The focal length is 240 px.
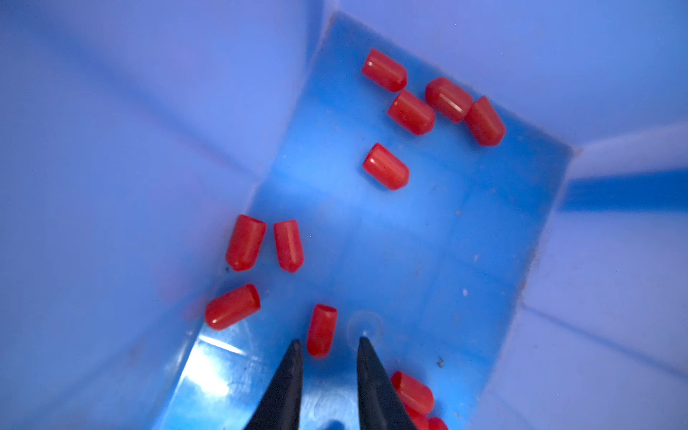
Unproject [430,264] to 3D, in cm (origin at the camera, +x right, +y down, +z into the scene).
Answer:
(4.3, 2.1, 10.6)

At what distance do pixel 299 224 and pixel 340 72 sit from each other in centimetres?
6.2

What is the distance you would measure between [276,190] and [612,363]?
0.423 feet

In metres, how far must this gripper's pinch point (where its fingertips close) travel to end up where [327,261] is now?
0.03

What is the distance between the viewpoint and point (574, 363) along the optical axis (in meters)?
0.09

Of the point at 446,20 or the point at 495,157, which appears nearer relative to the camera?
the point at 446,20

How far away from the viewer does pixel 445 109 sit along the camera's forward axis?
102mm

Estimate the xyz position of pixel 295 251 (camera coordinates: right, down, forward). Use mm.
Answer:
(-15, 14, 95)

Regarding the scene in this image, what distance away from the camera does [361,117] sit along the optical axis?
0.334 ft

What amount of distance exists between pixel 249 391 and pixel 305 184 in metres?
0.08

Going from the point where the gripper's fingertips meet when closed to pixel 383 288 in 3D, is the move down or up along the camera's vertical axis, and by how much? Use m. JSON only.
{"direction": "up", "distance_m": 0.021}

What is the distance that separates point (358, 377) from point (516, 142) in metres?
0.12

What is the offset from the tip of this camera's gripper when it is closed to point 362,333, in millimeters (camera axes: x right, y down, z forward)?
(12, -3, 9)

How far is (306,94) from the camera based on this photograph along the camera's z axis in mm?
99

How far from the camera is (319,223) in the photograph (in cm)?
10.1

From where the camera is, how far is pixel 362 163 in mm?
99

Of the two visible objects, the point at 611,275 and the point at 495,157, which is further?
the point at 495,157

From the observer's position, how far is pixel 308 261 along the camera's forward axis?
10.1 cm

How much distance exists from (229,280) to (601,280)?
0.456 feet

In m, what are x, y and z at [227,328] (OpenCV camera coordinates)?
(-0.043, 0.043, 0.098)

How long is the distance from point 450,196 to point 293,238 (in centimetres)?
7.1

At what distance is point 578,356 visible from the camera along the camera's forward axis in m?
0.09

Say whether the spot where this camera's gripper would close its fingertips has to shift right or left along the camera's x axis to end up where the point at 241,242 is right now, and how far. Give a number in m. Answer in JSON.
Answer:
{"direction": "left", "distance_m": 0.035}

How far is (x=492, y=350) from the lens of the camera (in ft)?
0.36
